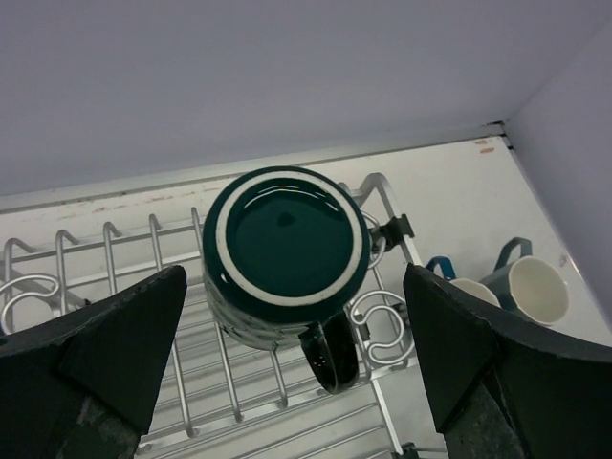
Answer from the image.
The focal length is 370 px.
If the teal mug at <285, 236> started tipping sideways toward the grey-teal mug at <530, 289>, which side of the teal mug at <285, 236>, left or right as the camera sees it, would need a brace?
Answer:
right
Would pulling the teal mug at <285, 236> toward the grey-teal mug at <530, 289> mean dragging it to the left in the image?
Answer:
no
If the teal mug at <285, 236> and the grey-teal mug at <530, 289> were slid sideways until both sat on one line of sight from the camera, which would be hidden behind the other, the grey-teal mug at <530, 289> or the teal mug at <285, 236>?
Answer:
the grey-teal mug
